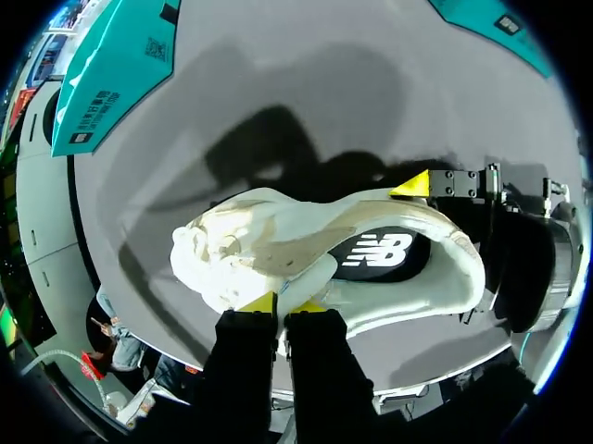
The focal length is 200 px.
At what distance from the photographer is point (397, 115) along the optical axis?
0.149 metres

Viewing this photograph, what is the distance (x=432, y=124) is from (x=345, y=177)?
112mm

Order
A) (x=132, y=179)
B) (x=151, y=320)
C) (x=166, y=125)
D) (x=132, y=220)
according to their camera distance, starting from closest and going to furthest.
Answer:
(x=166, y=125) → (x=132, y=179) → (x=132, y=220) → (x=151, y=320)

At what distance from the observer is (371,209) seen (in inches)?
4.65

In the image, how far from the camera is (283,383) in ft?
0.978

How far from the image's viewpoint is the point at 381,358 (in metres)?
0.226

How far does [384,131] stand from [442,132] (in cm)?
6.7

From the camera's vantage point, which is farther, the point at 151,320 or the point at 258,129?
the point at 151,320

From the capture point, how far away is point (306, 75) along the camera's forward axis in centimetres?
15.9

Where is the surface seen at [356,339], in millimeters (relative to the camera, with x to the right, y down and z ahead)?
(92, 165, 225)

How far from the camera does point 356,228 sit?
115mm

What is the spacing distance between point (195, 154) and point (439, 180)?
25.4cm

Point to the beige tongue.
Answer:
(278, 262)

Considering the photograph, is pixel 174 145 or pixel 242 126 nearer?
pixel 242 126

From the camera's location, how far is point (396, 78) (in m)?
0.136

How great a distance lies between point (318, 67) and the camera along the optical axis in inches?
6.04

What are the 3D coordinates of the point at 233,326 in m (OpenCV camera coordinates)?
(-0.025, 0.047, 0.076)

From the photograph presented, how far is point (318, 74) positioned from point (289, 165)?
103mm
